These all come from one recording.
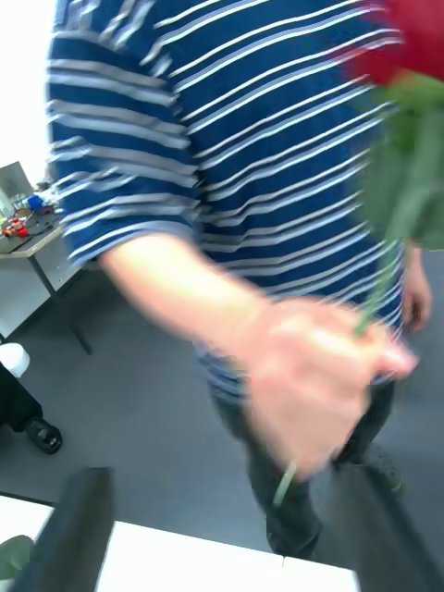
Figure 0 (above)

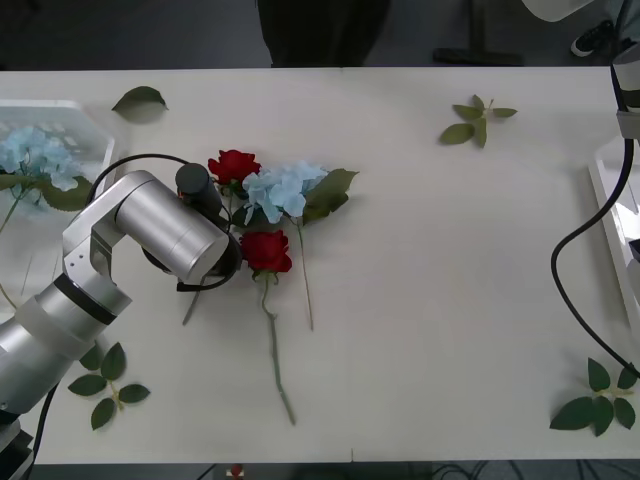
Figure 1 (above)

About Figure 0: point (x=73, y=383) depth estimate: 192 cm
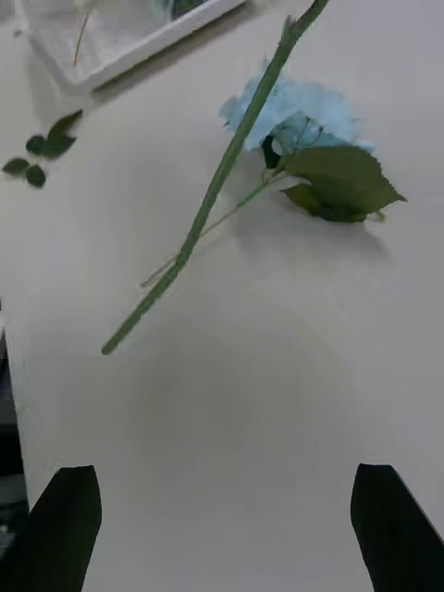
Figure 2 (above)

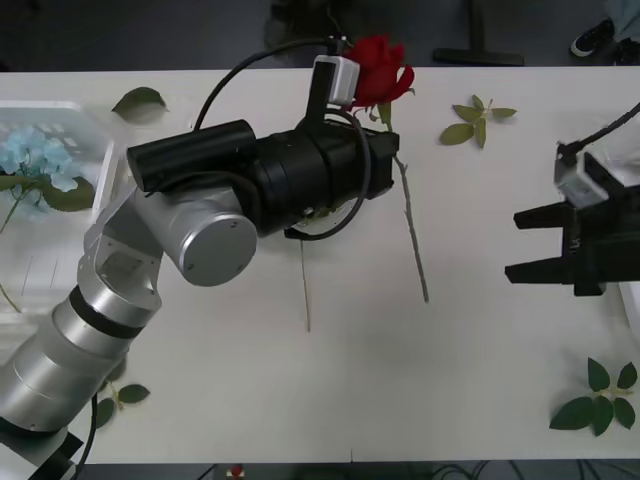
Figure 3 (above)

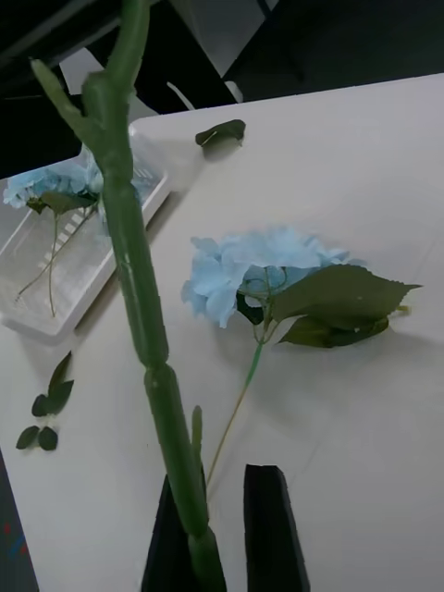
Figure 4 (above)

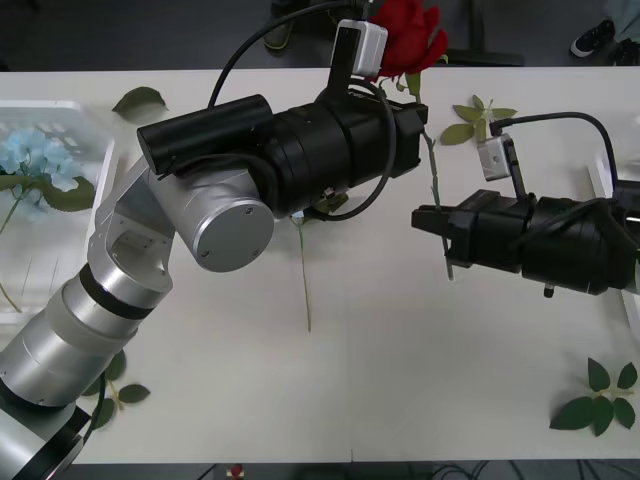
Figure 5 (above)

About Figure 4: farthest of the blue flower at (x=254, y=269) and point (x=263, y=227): point (x=263, y=227)
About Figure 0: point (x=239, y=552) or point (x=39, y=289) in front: point (x=239, y=552)
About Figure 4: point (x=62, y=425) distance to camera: 51 cm
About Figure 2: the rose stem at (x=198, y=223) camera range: 42 cm
